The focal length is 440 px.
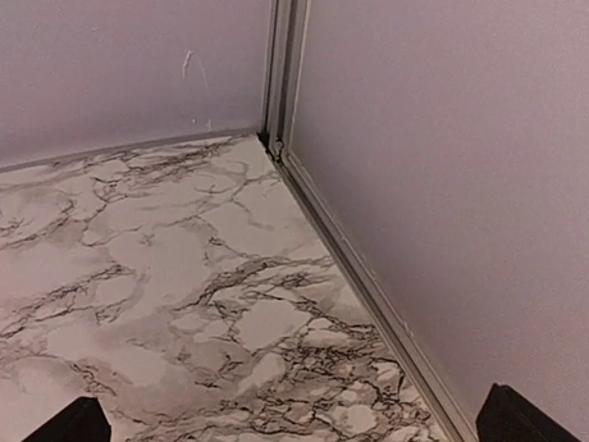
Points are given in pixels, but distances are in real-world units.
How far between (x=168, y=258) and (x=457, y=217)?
0.763 ft

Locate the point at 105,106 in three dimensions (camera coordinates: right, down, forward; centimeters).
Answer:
(-21.5, -12.8, 46.0)

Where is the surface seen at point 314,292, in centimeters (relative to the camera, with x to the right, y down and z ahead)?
(1.6, 5.8, 35.3)

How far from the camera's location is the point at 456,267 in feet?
1.011

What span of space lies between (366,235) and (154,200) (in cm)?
20.6

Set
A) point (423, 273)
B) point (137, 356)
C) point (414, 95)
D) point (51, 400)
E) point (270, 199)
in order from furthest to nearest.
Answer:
point (270, 199) > point (423, 273) > point (414, 95) > point (137, 356) > point (51, 400)

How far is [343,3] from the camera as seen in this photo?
1.251ft

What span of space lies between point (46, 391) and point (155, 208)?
203 millimetres

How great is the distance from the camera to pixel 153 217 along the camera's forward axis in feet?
1.297

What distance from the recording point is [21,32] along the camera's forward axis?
14.39 inches

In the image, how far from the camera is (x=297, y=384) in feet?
0.948

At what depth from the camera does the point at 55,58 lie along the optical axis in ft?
1.312

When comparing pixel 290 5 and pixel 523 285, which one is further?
pixel 290 5

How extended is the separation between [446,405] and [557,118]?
20.7 cm

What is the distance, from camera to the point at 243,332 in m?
0.316

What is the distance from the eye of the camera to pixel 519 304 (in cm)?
25.4

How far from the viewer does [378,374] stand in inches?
11.82

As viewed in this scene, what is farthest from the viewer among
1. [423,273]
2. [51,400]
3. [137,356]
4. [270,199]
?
[270,199]

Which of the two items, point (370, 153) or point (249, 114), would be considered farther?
point (249, 114)

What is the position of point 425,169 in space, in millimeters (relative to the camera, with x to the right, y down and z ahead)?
(100, -38, 325)

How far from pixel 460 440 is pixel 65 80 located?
49.8 cm

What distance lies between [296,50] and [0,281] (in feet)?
1.280

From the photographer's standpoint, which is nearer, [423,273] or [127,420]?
[127,420]
